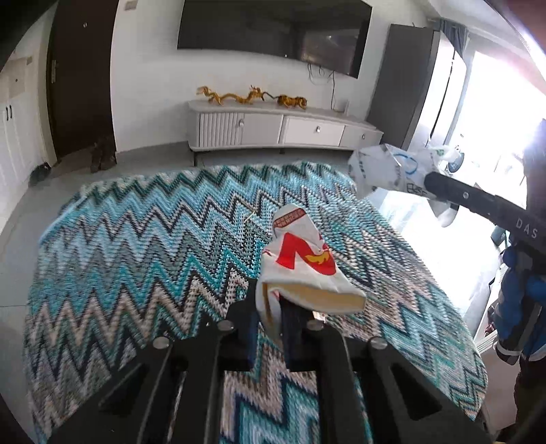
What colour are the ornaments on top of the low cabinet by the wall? Gold
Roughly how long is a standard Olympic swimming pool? 50 metres
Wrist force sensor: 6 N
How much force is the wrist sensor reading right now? The wrist sensor is reading 6 N.
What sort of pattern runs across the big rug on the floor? Zigzag stripes
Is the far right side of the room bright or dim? Bright
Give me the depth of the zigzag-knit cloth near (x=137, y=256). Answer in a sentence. The zigzag-knit cloth near (x=137, y=256) sits about 0.216m away.
